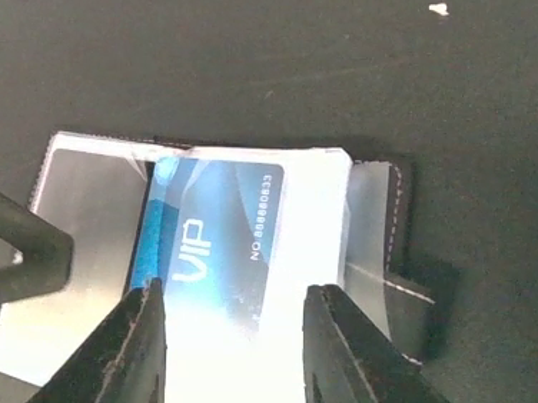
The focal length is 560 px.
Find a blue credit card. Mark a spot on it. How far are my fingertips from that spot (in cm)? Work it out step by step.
Where the fingertips would meet: at (233, 316), depth ≈ 9.6 cm
Blue credit card: at (209, 226), depth ≈ 18.9 cm
Forward = object depth − fingertip depth = 18.9 − 9.6 = 9.3 cm
Right of the fingertips ≈ -0.5 cm
Down from the fingertips ≈ 0.2 cm
Straight-line distance = √(forward² + right² + down²) = √(9.3² + (-0.5)² + 0.2²) = 9.3 cm
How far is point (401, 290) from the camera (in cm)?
16.6
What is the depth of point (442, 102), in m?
0.182
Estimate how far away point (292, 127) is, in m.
0.203
